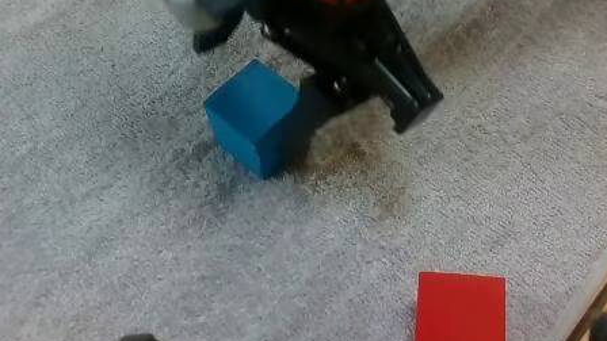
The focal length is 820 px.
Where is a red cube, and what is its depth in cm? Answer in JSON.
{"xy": [461, 326], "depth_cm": 33.4}
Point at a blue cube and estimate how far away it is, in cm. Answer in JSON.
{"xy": [254, 117], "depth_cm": 41.8}
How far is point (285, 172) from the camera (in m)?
0.449
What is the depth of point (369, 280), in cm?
41.3
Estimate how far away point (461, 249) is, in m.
0.418
